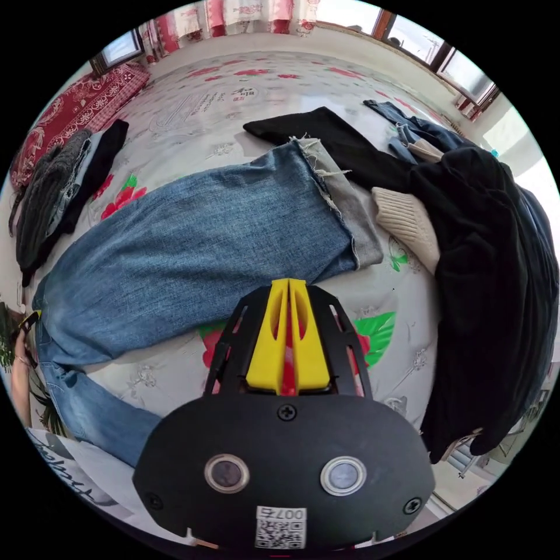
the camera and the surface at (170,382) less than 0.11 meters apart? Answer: no
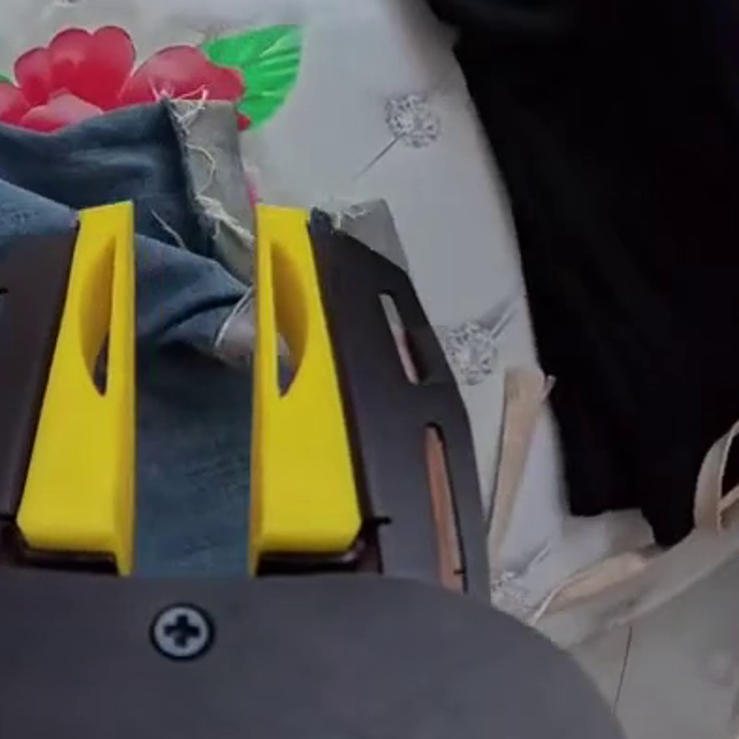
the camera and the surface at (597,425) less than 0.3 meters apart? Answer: no
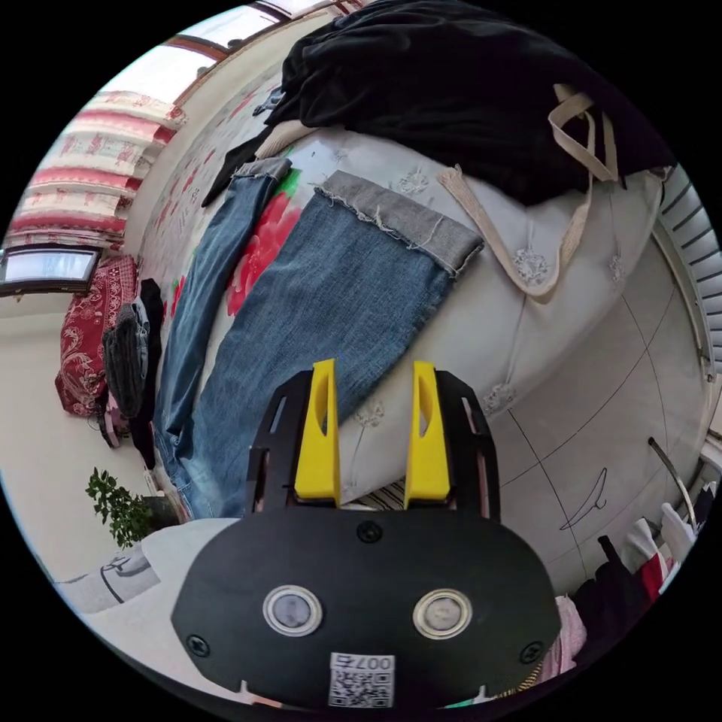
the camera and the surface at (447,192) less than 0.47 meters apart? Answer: yes
